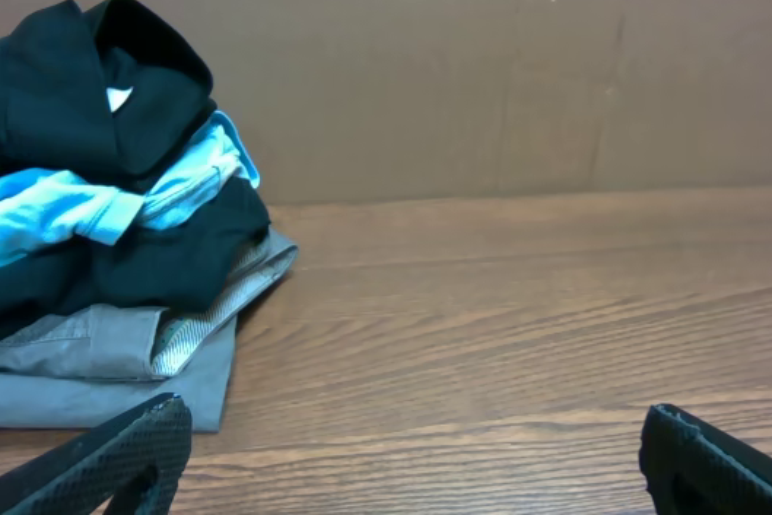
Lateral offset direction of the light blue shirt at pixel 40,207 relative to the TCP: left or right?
Left.
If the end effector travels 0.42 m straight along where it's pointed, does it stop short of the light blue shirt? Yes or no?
No.
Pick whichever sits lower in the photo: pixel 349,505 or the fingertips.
Pixel 349,505.
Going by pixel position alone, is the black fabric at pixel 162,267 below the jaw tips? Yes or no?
No.
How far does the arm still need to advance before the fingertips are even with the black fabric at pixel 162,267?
About 0.20 m.
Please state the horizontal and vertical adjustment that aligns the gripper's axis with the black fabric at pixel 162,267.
Left by 0.17 m / down by 0.07 m.
